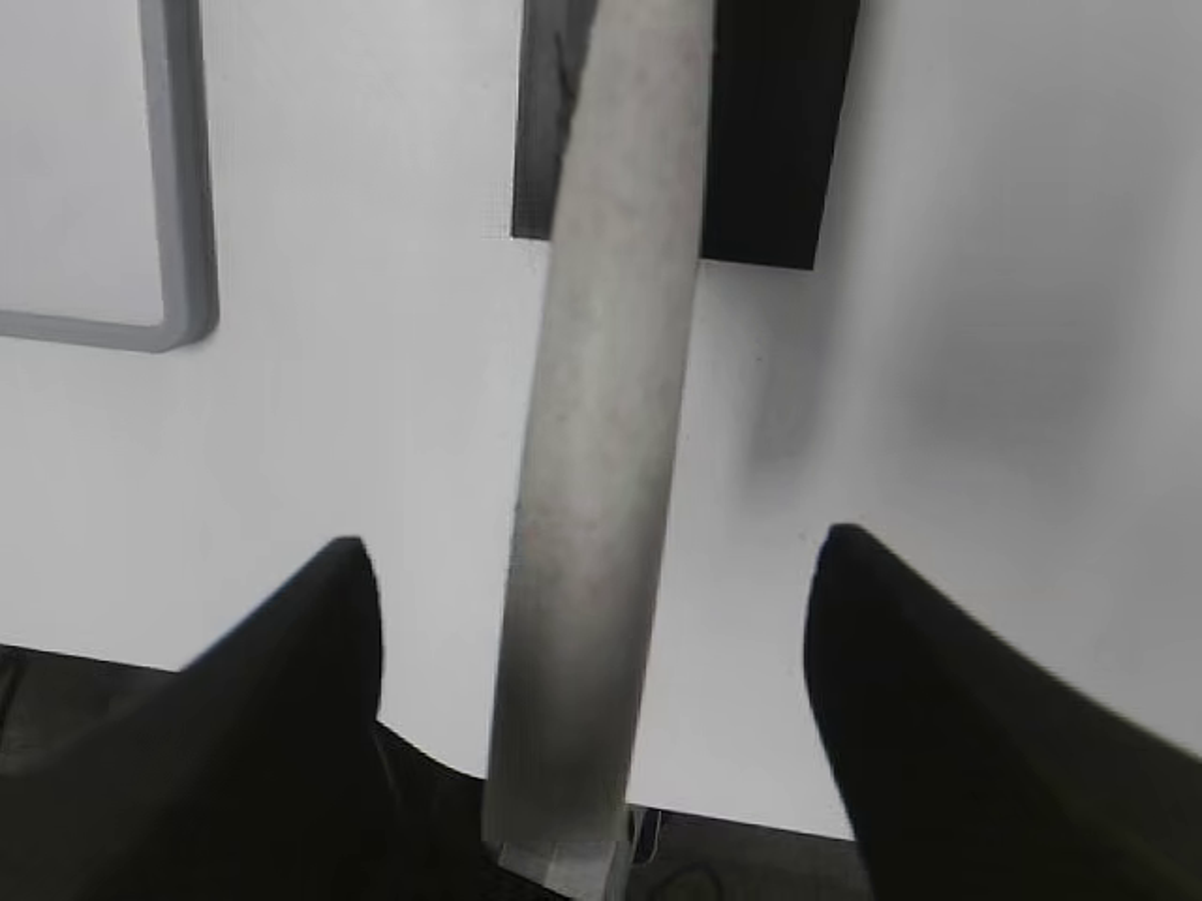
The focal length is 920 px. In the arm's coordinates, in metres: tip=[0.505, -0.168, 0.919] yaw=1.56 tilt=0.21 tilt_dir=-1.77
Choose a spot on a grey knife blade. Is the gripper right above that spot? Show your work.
Grey knife blade: pixel (601, 472)
Where the gripper would land: (595, 609)
Offset right in the picture ≈ 0.002 m
Offset up in the picture ≈ 0.023 m
Picture right, in the arm's axes = (cos(yaw), sin(yaw)) = (cos(1.56), sin(1.56)) = (0.011, 1.000)
Picture up, in the arm's axes = (-sin(yaw), cos(yaw)) = (-1.000, 0.011)
Move = offset right × picture right + offset up × picture up = 0.002 × (0.011, 1.000) + 0.023 × (-1.000, 0.011) = (-0.023, 0.002) m
Target = tip + move = (0.505, -0.168) + (-0.023, 0.002) = (0.482, -0.166) m
Length of the move = √((-0.023)² + 0.002²) = 0.023 m
Lined up (within 0.02 m)? 0.023 ≥ 0.02, so no
